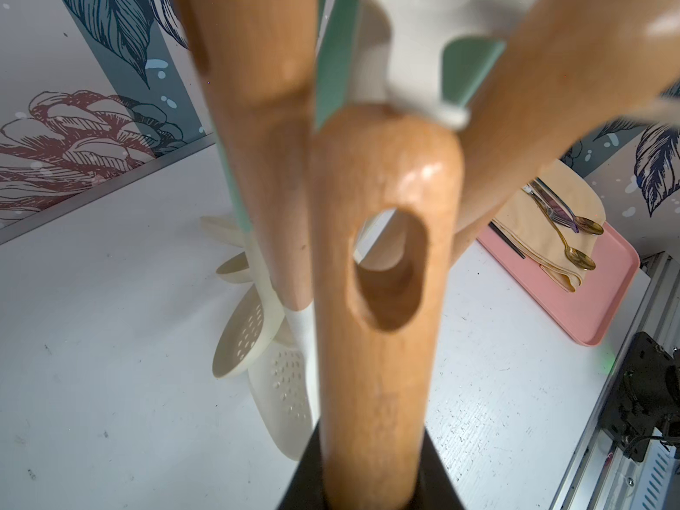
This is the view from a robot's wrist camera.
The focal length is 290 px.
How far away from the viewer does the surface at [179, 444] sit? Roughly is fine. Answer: Approx. 351 mm
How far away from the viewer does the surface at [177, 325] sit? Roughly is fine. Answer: Approx. 398 mm
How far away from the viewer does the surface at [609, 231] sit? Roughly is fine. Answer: Approx. 553 mm
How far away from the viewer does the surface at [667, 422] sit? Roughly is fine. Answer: Approx. 377 mm
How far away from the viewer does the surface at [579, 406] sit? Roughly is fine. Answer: Approx. 423 mm
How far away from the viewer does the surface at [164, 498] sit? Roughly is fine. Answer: Approx. 332 mm
